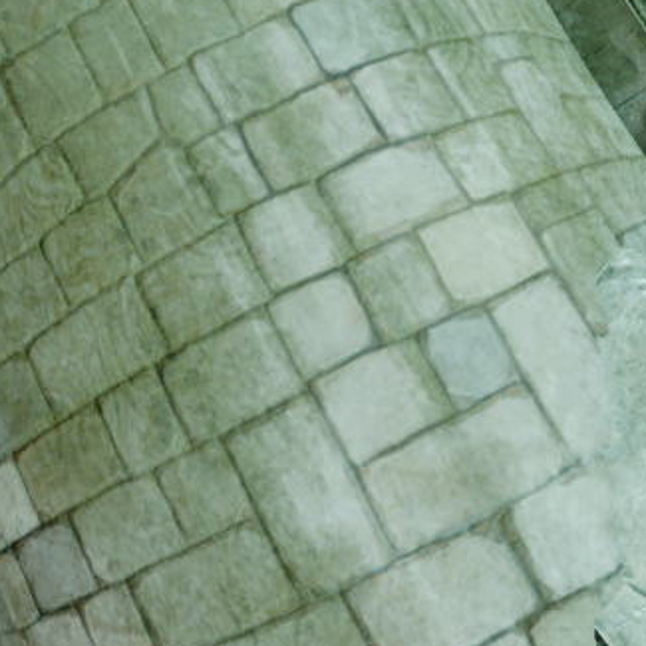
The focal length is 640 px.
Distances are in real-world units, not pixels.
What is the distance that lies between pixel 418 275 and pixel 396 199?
0.33m

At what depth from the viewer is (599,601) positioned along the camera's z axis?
8.09ft

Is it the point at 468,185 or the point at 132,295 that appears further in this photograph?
the point at 468,185

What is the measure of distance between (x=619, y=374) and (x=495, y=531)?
86cm

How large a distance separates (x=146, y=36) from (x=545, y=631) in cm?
291

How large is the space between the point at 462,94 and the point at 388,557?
2.05 metres

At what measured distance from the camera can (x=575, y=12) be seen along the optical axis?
430 cm

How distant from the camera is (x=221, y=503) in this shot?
2481 millimetres

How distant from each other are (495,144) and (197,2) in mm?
1453

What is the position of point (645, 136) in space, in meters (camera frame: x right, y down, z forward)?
(1.88, -1.09, 4.18)

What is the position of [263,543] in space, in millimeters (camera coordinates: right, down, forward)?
(-246, 884, 2459)

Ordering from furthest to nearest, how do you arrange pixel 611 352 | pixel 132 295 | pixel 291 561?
pixel 611 352
pixel 132 295
pixel 291 561

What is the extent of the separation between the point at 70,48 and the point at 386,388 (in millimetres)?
2029

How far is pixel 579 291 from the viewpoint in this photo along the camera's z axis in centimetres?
289

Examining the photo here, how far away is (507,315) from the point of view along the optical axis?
274 cm

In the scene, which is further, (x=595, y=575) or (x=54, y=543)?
(x=54, y=543)

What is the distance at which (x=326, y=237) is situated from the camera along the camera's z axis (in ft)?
8.77

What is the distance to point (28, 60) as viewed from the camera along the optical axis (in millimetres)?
2810

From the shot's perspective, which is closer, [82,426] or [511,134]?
[82,426]

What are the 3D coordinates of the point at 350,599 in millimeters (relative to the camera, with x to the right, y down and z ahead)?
(97, 1071, 2406)

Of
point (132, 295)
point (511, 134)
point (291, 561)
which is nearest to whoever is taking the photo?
point (291, 561)

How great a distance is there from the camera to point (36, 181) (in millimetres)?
2751

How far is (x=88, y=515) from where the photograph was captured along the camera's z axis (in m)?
2.63
